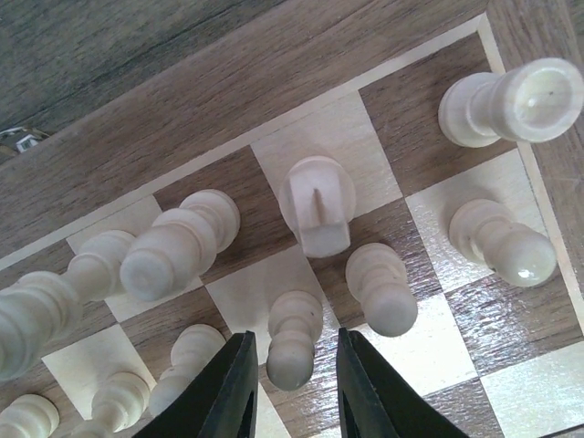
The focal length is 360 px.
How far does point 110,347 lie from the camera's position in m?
0.111

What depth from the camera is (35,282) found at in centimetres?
6.9

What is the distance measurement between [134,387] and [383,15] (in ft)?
0.412

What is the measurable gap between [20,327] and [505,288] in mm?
113

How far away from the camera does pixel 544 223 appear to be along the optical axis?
0.307 ft

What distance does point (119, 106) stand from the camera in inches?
3.67

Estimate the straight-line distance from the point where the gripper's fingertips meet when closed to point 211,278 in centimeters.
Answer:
3.2

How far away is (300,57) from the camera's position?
88mm

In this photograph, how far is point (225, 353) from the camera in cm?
7.6

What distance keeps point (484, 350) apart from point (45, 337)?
0.360ft

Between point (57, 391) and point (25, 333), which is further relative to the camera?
point (57, 391)

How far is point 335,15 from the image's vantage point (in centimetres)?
8.5

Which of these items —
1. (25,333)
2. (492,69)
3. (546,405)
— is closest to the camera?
(25,333)

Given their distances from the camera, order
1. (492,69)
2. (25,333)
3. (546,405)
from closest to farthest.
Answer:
1. (25,333)
2. (492,69)
3. (546,405)

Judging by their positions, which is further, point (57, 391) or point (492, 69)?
point (57, 391)

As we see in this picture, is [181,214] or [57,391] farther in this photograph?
[57,391]

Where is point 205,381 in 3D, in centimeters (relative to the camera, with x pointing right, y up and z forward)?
(-1.6, -2.9, 6.5)

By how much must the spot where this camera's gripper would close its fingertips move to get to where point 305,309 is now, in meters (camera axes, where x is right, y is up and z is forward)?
(0.002, 0.011, 0.003)

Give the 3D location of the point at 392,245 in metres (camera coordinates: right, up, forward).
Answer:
(0.027, -0.006, 0.098)

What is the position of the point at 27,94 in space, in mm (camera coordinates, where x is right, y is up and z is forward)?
(-90, 43, 118)

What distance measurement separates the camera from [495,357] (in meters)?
0.104

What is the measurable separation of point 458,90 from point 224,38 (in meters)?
0.058

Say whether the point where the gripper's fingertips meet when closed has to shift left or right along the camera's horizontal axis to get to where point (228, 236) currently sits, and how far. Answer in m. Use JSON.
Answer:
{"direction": "left", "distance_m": 0.018}

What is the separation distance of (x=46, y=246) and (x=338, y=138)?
0.294ft

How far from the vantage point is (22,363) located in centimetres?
6.2

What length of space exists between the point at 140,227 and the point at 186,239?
0.136 ft

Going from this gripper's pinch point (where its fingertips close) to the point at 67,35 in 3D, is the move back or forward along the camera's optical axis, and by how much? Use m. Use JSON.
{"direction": "forward", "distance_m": 0.018}
